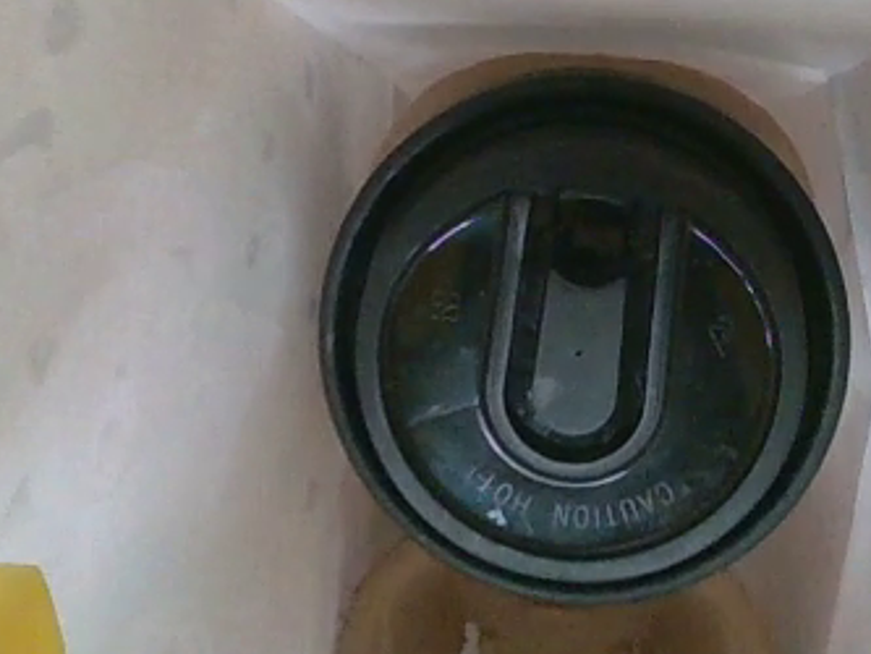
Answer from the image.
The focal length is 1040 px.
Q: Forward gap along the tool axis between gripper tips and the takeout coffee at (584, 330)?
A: Still 0.067 meters.
